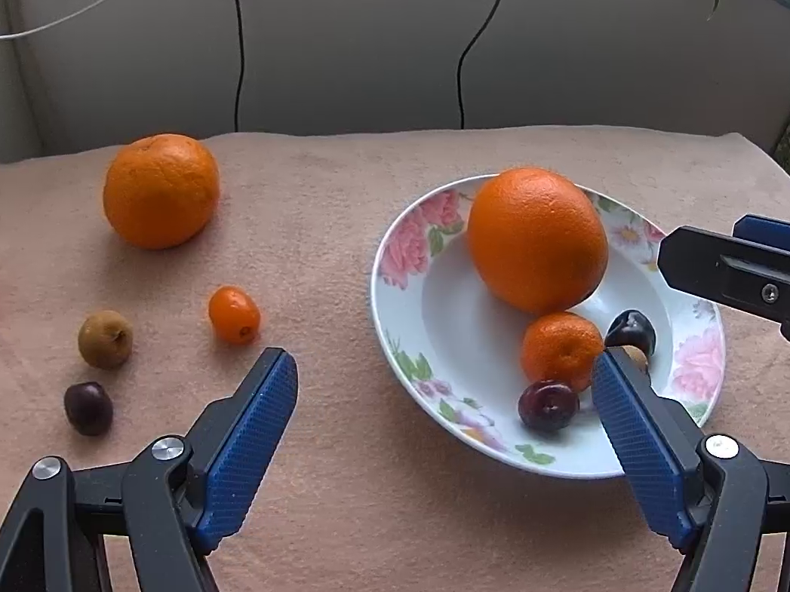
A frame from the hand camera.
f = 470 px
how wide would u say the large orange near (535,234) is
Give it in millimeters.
About 61 mm across.
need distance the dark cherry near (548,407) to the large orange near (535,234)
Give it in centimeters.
My estimate is 7.4 cm.
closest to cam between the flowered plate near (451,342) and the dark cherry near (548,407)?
The dark cherry is in front.
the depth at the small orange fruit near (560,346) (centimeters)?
18.3 cm, roughly.
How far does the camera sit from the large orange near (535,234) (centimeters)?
I'd estimate 19.8 cm.
